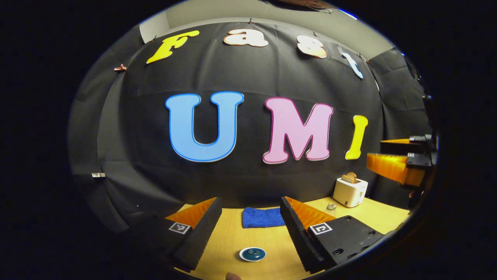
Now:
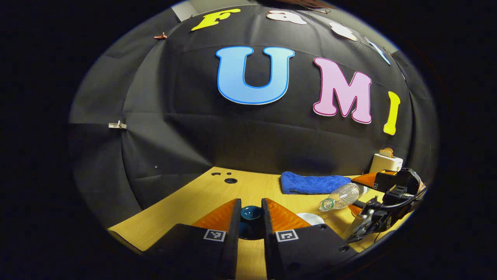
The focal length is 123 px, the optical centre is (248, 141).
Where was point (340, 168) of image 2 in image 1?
[299, 199]
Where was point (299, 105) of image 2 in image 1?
[250, 157]
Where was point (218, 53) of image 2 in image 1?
[167, 103]
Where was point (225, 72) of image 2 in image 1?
[175, 128]
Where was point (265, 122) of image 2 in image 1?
[218, 173]
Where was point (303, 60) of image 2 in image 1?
[253, 104]
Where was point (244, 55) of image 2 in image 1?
[191, 106]
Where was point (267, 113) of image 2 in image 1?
[219, 166]
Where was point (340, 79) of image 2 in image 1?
[294, 120]
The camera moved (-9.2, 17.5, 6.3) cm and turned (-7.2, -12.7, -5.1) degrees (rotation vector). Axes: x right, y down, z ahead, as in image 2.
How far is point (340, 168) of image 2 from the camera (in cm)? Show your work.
Same point in image 1: (299, 199)
Lens distortion: too large to triangulate
Depth by eye ≈ 49.6 cm
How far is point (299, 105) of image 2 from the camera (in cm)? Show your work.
Same point in image 1: (250, 157)
Lens distortion: too large to triangulate
Depth by eye ≈ 44.3 cm
